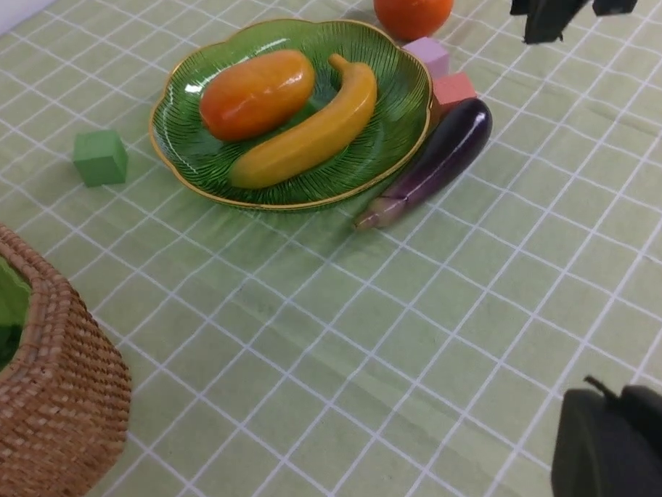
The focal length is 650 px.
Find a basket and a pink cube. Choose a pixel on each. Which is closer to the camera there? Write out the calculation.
Basket: at (6, 463), depth: about 34.6 cm
Pink cube: at (422, 48), depth: about 60.5 cm
Comparison: 34.6 < 60.5
Answer: basket
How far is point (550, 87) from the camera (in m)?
0.648
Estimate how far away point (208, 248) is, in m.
0.547
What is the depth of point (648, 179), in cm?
56.7
